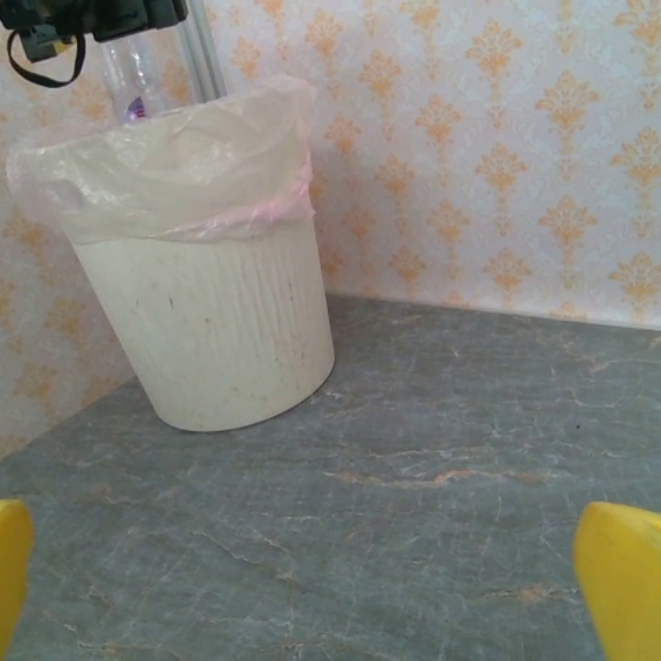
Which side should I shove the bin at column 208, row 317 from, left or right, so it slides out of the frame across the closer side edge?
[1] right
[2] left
[1] right
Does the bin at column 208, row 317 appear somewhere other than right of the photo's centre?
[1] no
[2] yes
[2] yes
